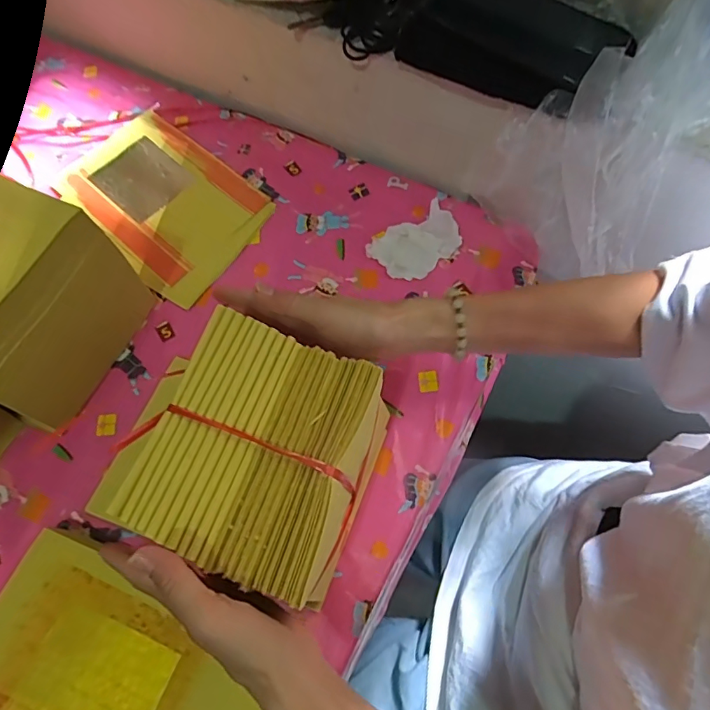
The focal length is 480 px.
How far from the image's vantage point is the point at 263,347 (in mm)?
359

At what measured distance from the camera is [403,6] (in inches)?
18.21

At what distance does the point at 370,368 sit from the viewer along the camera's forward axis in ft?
1.131

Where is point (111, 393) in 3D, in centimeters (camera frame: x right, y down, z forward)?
(-24.1, 3.8, 47.9)

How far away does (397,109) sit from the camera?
515 mm

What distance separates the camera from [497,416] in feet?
3.150

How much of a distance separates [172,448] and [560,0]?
19.87 inches

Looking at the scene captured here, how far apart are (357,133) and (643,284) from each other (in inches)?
14.15

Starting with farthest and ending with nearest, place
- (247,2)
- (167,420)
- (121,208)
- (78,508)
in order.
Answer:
1. (121,208)
2. (247,2)
3. (78,508)
4. (167,420)

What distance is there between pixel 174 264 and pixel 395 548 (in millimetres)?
374

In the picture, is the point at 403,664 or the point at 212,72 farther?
the point at 212,72

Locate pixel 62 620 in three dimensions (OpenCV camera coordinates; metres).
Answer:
(-0.228, 0.207, 0.377)

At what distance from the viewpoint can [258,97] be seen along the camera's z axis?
0.609 metres

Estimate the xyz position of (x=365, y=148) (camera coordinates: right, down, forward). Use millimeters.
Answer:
(13, -248, 582)

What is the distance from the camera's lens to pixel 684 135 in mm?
395

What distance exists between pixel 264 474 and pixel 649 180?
0.396m

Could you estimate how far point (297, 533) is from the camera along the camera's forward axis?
30.4 cm

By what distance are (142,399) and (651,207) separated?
19.81 inches

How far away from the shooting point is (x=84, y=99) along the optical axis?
0.656 meters

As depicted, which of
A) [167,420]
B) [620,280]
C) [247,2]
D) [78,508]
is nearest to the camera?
[167,420]

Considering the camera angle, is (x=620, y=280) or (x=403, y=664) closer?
(x=620, y=280)

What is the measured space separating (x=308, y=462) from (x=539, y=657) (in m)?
0.276
